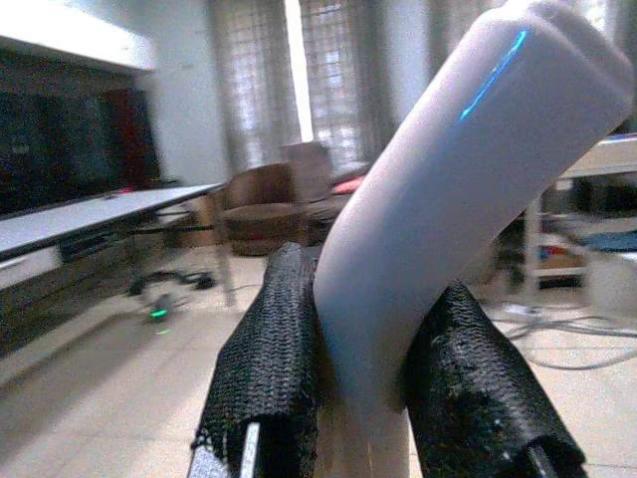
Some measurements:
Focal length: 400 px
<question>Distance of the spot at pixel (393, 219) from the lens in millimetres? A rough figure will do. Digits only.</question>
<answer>64</answer>
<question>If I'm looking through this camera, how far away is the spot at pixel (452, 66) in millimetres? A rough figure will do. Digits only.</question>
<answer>65</answer>
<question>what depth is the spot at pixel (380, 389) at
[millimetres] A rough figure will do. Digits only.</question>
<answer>73</answer>
